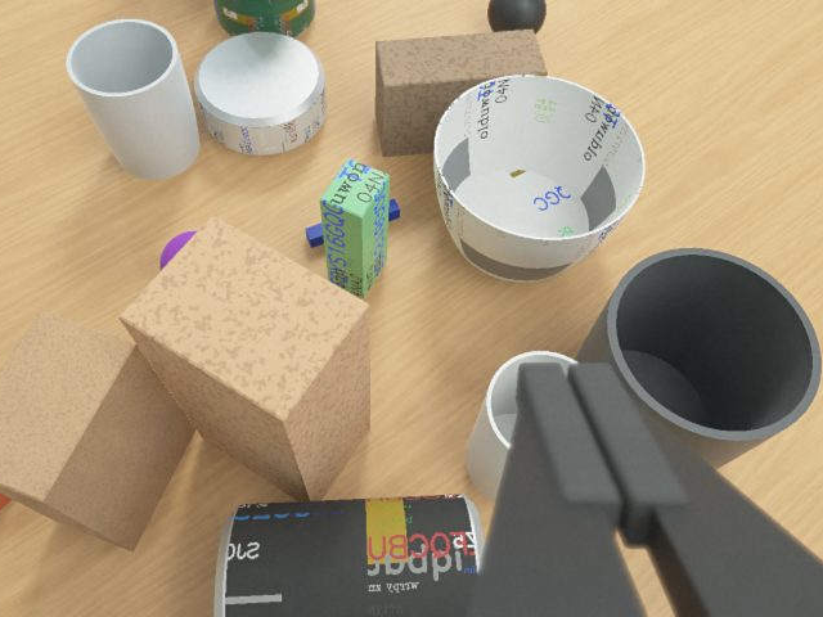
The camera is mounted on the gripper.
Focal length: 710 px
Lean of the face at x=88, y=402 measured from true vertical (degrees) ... 90
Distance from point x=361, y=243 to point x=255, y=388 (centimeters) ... 14.5
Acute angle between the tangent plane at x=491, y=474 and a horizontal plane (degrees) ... 90
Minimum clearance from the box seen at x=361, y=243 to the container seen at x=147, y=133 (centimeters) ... 12.1
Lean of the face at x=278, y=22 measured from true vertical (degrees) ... 0
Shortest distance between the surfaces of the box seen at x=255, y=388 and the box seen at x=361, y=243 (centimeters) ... 6.3
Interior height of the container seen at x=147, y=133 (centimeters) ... 7.5
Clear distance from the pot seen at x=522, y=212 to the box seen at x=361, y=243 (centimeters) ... 3.0
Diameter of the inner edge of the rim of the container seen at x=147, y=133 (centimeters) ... 5.7
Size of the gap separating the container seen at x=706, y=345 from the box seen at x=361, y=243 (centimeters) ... 12.4
